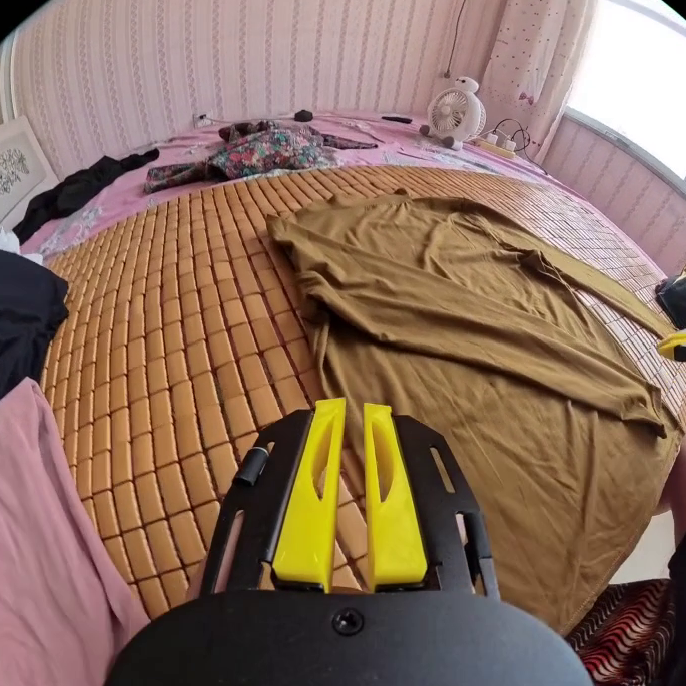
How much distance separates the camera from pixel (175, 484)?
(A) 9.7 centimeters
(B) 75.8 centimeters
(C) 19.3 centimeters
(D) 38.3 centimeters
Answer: C
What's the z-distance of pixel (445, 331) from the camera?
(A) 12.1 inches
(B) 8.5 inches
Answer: A
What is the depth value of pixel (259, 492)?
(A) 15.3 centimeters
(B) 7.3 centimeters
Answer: B
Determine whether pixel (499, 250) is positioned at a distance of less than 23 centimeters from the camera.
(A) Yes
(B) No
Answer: B
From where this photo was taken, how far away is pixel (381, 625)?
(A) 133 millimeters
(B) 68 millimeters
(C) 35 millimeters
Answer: C
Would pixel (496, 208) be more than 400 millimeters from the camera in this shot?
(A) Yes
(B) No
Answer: A
